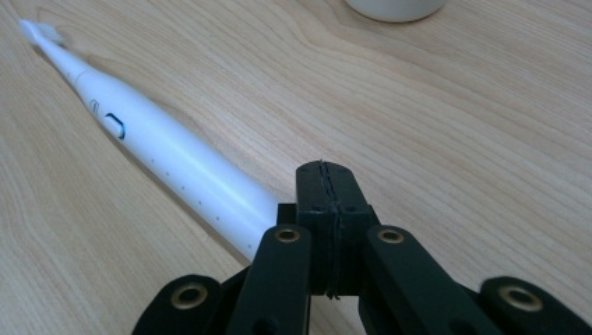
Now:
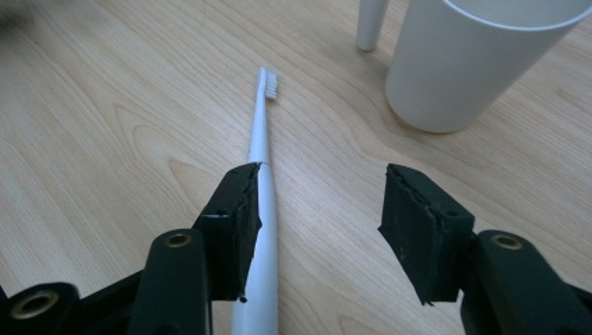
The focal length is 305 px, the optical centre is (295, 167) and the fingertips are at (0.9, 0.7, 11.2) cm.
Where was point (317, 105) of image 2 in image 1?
[262, 3]
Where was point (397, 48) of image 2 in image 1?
out of view
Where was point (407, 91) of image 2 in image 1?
out of view
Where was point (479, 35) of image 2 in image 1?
out of view
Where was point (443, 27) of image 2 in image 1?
out of view
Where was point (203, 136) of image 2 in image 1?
[129, 32]
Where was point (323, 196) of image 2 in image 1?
[258, 84]
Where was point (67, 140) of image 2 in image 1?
out of view
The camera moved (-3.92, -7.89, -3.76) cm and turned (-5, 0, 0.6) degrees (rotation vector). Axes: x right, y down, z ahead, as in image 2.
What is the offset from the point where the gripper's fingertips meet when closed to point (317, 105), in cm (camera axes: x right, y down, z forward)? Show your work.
Match in image 1: (262, 3)
Lens distortion: small
Corrected for the turn = (262, 3) rotated by (5, 0, -0.6) degrees = (258, -33)
Parallax in y = -33 - 105 = -138 px
Pixels from centre = -33 - 167 = -200 px
Depth = (focal length * move down - pixels from centre * move ahead) / parallax = (305 * (-7.89) - (-200) * (-3.76)) / (-138) = (-2406.45 - 752) / (-138) = -3158.45 / (-138) = 22.9 cm
Right of the camera = (x - centre x) * depth / focal length = (317 - 295) * 22.9 / 305 = 1.7 cm
Down from the camera = (y - centre y) * depth / focal length = (105 - 167) * 22.9 / 305 = -4.7 cm
From the fingertips = (right, down, depth) - fingertips = (1.7, -4.7, 22.9) - (0.9, 0.7, 11.2) = (0.8, -5.4, 11.7) cm
Would the fingertips close on that exact spot? no
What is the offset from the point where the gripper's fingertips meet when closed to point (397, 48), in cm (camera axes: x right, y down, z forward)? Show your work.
Match in image 1: out of view, so can't triangulate
Depth ~ 18.6 cm
Right of the camera = (x - centre x) * depth / focal length = (397 - 295) * 18.6 / 305 = 6.2 cm
Down from the camera = (y - centre y) * depth / focal length = (48 - 167) * 18.6 / 305 = -7.3 cm
From the fingertips = (right, down, depth) - fingertips = (6.2, -7.3, 18.6) - (0.9, 0.7, 11.2) = (5.3, -8.0, 7.4) cm
Would the fingertips close on that exact spot? no
